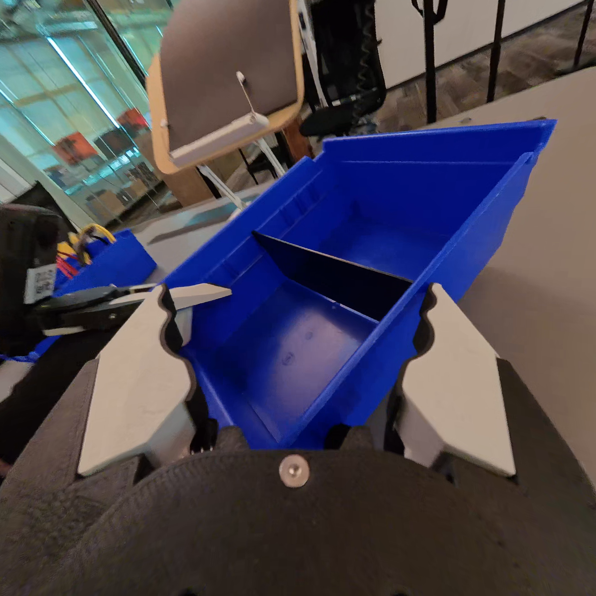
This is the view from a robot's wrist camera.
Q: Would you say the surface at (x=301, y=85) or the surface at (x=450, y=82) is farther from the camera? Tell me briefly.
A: the surface at (x=450, y=82)
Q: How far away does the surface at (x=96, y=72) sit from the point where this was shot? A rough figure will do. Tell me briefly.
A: Somewhere near 4.8 m.
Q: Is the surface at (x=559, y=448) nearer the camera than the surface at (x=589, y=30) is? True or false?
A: true
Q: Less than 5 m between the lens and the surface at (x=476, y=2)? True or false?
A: true
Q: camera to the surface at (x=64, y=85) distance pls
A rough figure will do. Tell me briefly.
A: Approximately 4.5 m.
